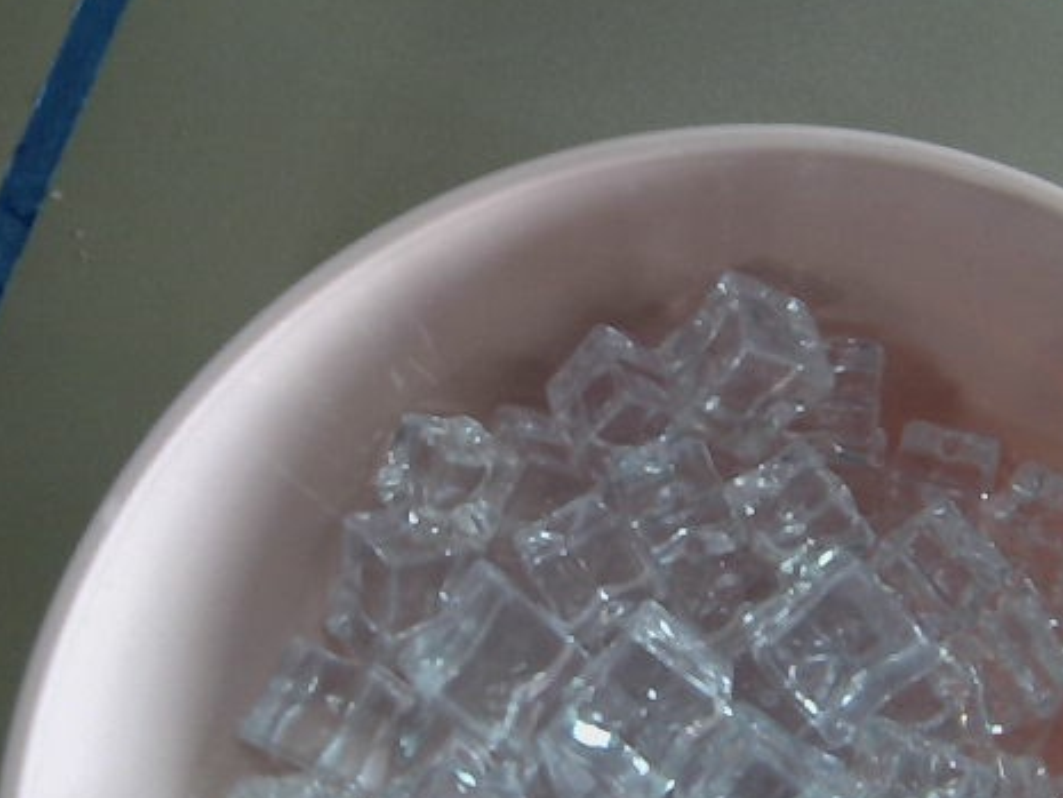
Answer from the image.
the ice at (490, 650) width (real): 22 mm.
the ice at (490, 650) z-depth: 188 mm.
